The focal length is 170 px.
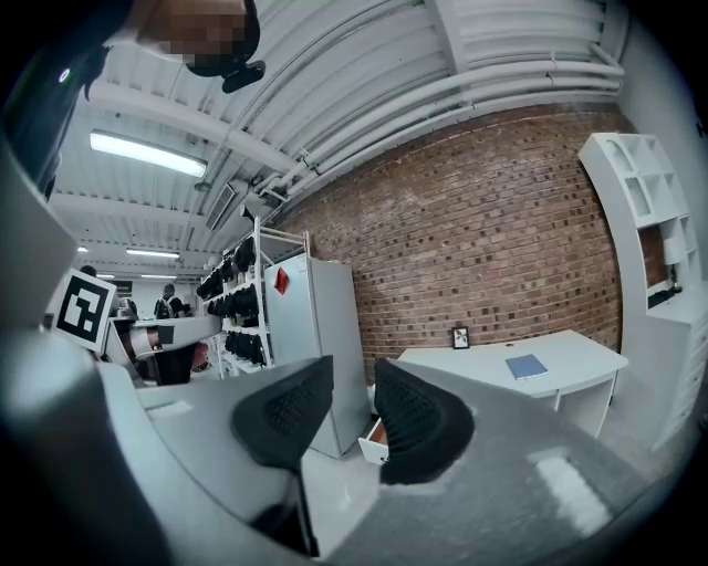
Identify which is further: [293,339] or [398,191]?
[398,191]

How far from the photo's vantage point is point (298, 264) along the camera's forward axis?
3.356 ft

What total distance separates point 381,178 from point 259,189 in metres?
1.48

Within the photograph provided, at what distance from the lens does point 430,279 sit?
1.15 metres

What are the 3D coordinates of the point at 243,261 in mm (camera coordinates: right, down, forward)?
(-957, -124, 1301)

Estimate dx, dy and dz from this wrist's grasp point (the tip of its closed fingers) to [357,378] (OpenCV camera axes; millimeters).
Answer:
(36, 774, 1116)

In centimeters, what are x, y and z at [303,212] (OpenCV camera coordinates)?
(-62.5, -77.9, 195.5)

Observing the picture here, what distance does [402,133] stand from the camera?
1103 millimetres

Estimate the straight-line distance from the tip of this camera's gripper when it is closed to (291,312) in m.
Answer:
1.05

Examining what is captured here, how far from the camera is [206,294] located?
7.817 feet

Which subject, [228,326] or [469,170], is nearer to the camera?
[469,170]

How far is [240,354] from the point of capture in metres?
1.27

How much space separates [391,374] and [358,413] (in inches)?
58.45

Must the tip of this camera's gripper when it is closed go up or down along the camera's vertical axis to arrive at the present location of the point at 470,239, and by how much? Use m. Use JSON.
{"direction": "up", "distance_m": 0.302}

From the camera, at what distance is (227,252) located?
5.578 ft

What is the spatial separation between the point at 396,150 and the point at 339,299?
1412mm

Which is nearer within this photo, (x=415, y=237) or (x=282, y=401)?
(x=282, y=401)

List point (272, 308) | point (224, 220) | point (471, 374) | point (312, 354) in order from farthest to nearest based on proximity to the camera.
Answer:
point (224, 220) → point (272, 308) → point (312, 354) → point (471, 374)

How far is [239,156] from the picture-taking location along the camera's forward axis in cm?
142.9

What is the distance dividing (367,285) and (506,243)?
1.08 meters

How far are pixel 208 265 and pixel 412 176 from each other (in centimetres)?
471.0

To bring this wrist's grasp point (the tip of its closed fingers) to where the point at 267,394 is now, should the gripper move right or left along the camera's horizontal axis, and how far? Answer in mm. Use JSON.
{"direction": "left", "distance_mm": 31}

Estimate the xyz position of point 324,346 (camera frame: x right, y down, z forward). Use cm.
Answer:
(-18.5, 44.4, 99.4)

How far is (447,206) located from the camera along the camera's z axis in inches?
42.71

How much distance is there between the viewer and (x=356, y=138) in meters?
1.22

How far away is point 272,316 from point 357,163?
1624mm

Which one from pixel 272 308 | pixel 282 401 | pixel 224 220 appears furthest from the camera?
pixel 224 220
